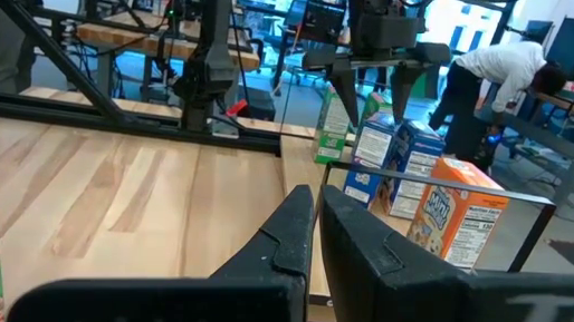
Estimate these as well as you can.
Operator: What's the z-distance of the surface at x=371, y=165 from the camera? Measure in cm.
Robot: I'd say 46.3cm.
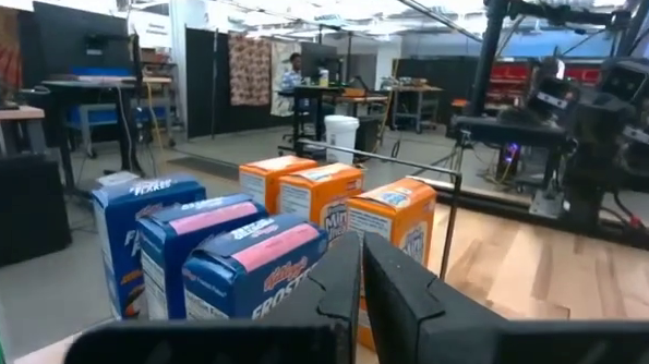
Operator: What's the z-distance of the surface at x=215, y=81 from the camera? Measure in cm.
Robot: I'd say 542.5cm.
